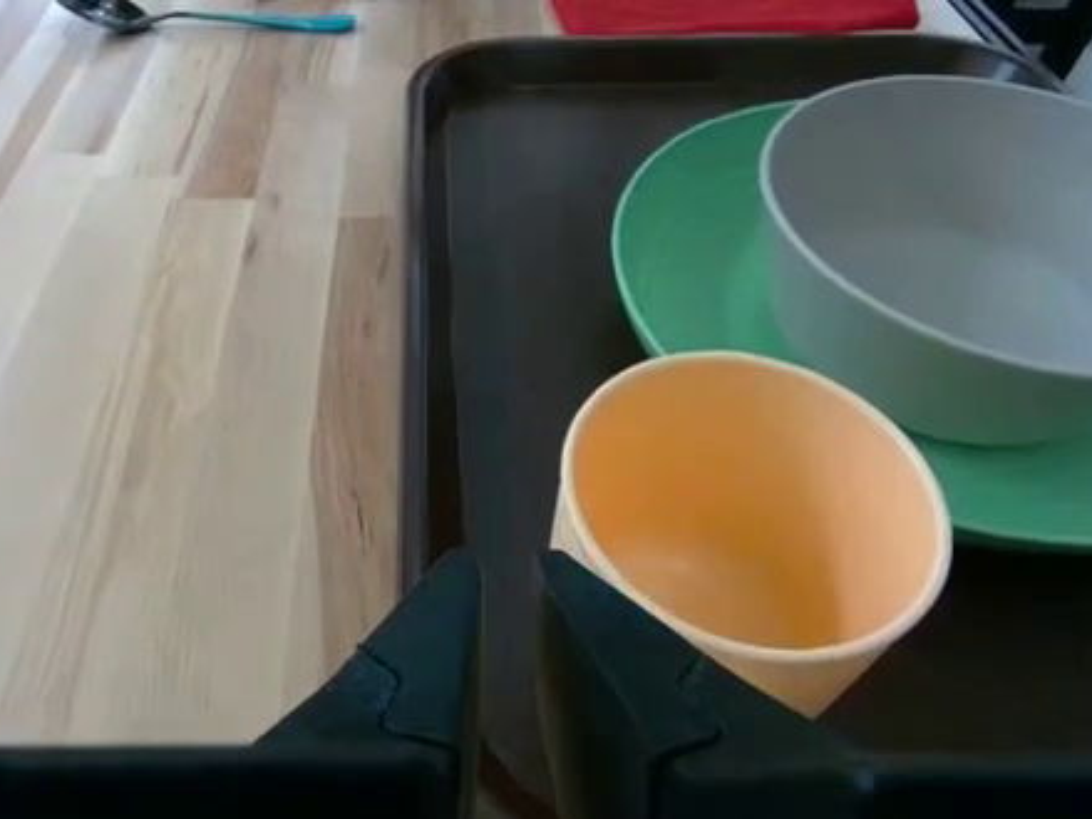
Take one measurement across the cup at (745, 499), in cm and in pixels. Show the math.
True size ≈ 8.6 cm
Endpoints: (594, 392), (918, 622)
Size in the image = √((918 − 594)² + (622 − 392)²) = 397 px
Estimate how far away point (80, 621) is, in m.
0.266
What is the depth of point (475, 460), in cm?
30.4
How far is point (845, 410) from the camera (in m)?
0.201
